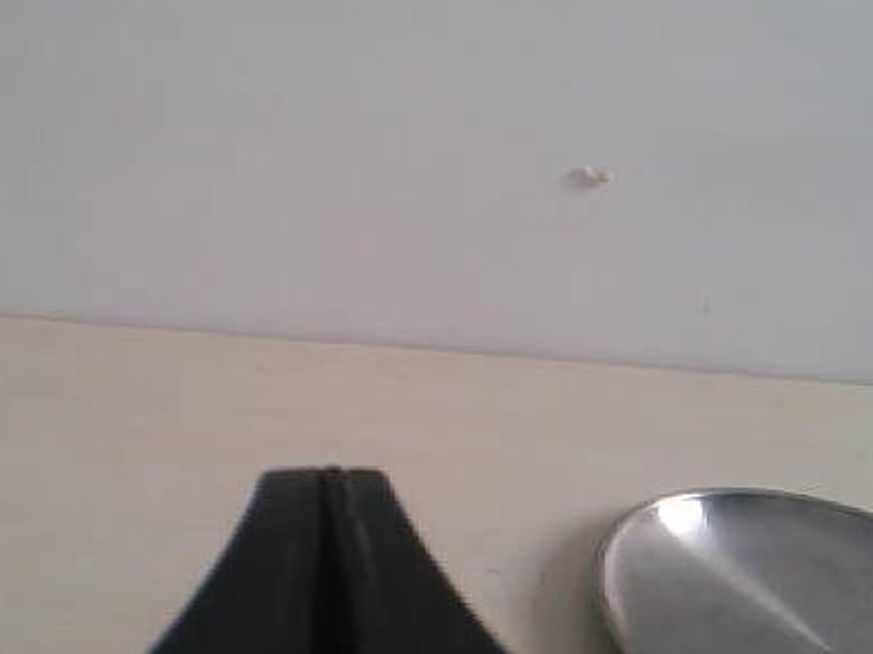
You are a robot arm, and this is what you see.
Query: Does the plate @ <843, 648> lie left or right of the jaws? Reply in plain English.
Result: Relative to the end effector, the plate @ <843, 648> falls on the right.
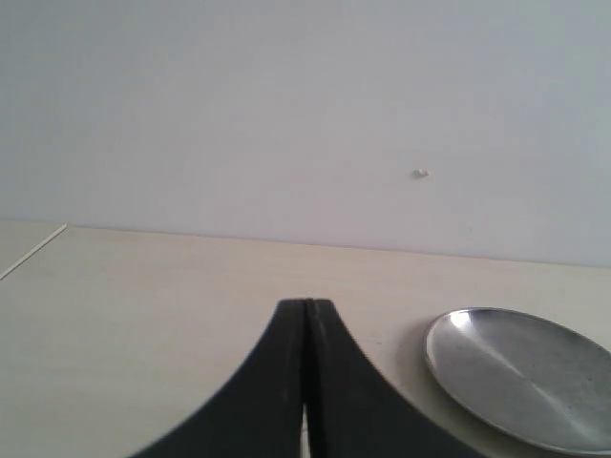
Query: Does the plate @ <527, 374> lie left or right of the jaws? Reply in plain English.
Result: Relative to the end effector, the plate @ <527, 374> falls on the right.
